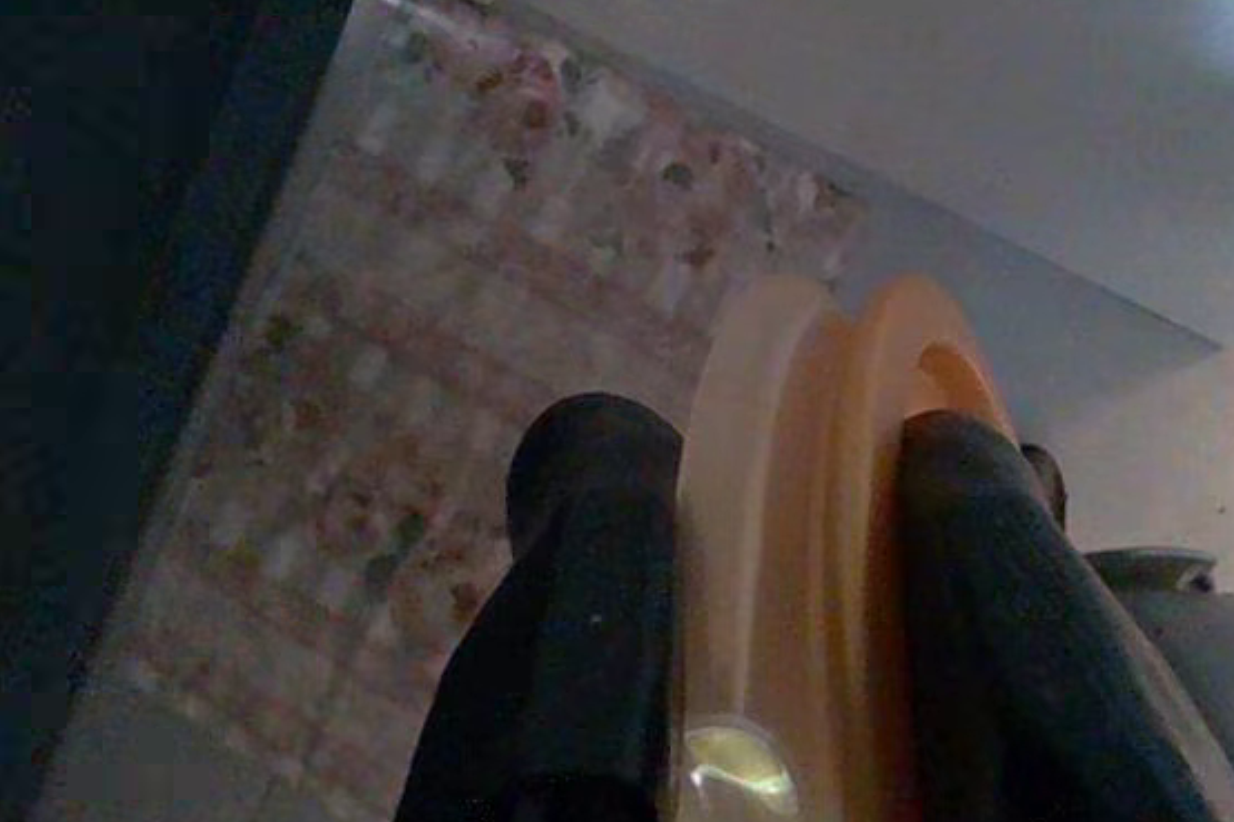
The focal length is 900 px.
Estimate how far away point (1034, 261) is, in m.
0.625
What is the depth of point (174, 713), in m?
0.777
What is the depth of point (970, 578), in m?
0.067
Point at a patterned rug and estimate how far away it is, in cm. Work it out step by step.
Position in the image: (526, 235)
Edges: (289, 777), (644, 90)
Size in pixels = √((644 − 289)² + (777 − 90)²) = 773 px
Real size ≈ 64.2 cm
Depth = focal length × real size / size in pixels = 900 × 64.2 / 773 = 74.7 cm
